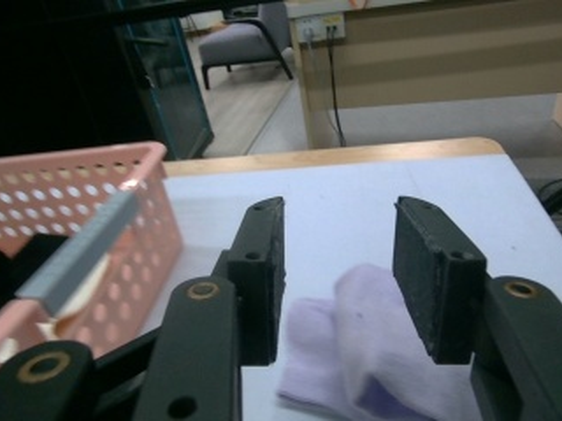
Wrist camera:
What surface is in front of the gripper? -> A white tabletop with a wooden edge
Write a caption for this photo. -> A black robot gripper reaches toward a lavender cloth on a white table beside a pink basket.
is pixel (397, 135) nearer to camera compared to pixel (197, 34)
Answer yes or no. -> yes
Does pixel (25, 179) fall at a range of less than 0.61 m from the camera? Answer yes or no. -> yes
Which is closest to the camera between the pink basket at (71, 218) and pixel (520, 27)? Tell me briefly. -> The pink basket at (71, 218) sits closer.
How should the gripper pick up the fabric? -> Pinch a raised fold and lift gently
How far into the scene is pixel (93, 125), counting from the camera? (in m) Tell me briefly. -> Maybe 1.43 m.
